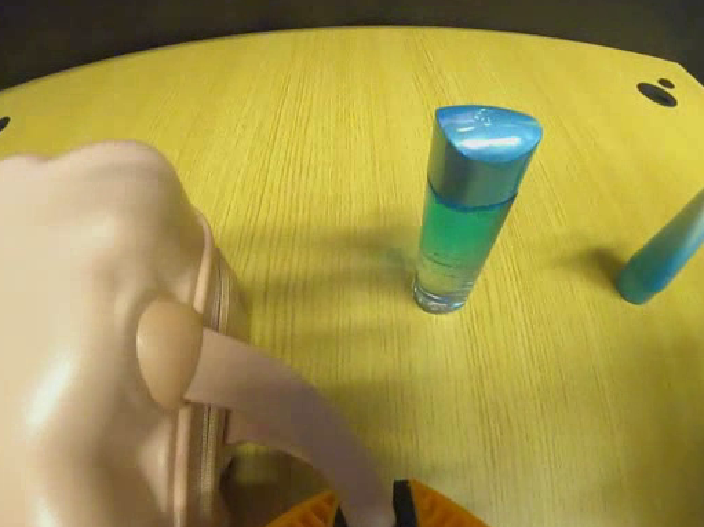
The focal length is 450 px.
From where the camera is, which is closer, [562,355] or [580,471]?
[580,471]

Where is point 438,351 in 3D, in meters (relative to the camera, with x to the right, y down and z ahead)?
(0.049, 0.057, 0.247)

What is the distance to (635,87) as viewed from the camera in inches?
17.17

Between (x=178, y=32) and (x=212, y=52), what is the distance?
6.5 centimetres

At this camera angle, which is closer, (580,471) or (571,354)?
(580,471)

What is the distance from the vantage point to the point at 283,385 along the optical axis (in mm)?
123

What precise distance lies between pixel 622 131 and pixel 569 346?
28.9 centimetres

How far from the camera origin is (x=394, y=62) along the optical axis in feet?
1.448

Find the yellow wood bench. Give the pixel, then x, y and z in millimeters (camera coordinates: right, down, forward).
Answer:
(599, 405), at (143, 93, 219)

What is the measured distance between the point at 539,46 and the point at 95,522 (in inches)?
25.22

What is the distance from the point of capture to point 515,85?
0.417 meters

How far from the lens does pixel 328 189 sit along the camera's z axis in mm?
329

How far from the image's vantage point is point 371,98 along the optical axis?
40.1 centimetres

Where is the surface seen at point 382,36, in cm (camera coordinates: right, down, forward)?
(3.1, -31.6, 47.9)

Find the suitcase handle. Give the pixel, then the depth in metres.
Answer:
(283, 412), 0.120 metres

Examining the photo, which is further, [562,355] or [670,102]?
[670,102]

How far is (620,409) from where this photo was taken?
21.6 cm

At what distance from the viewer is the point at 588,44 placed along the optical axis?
0.496 metres

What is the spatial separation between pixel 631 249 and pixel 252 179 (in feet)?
0.976
